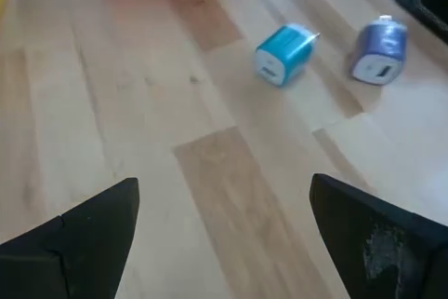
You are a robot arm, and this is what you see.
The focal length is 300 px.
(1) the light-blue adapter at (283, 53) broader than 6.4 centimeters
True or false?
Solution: False.
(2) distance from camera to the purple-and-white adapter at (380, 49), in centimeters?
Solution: 19.9
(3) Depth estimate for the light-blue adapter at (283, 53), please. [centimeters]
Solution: 20.3
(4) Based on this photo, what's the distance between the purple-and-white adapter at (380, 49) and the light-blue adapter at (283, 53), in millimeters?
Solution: 65
